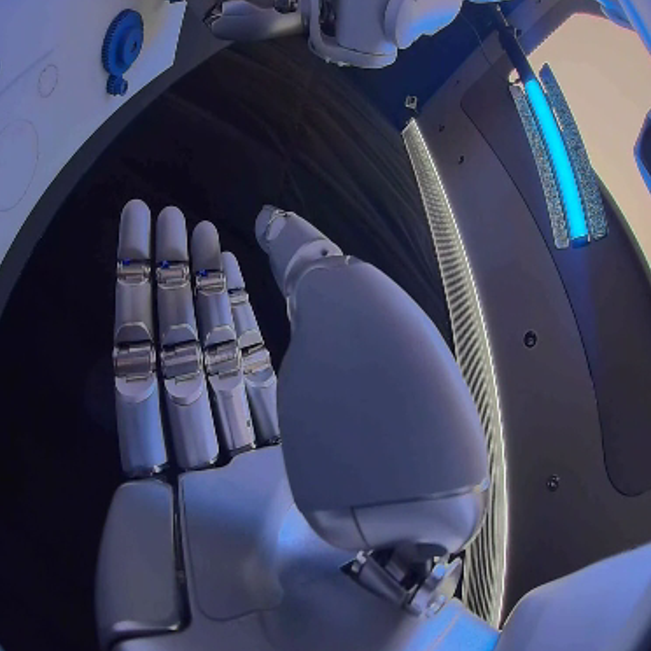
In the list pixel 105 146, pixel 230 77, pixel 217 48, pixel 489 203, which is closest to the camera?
pixel 105 146

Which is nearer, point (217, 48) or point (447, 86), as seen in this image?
point (217, 48)

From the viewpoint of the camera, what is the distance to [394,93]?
234.8cm

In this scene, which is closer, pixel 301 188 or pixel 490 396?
pixel 301 188

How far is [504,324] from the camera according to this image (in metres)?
1.174

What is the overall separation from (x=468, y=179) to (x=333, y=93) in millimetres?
1238

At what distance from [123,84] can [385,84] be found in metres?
3.178

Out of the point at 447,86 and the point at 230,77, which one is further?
the point at 447,86

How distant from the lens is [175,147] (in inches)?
19.26

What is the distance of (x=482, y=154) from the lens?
1541 millimetres

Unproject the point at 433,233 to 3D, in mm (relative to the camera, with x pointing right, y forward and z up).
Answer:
(909, 1813, 597)

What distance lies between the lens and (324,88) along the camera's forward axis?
1458 mm

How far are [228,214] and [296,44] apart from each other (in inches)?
83.51

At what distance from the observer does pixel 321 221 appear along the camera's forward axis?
2.765 ft

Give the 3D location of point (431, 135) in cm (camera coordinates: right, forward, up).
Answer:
(122.6, 216.6, 165.3)

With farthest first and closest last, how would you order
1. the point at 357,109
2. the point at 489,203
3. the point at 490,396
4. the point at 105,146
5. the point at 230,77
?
1. the point at 357,109
2. the point at 489,203
3. the point at 490,396
4. the point at 230,77
5. the point at 105,146

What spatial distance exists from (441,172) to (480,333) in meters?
1.351

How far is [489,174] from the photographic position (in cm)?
145.7

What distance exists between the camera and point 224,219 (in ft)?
1.806

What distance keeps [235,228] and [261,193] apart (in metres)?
0.172

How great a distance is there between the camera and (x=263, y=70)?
3.197 feet

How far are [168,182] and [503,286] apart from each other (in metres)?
1.678

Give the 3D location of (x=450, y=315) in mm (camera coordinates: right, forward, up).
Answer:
(847, 1487, 42)
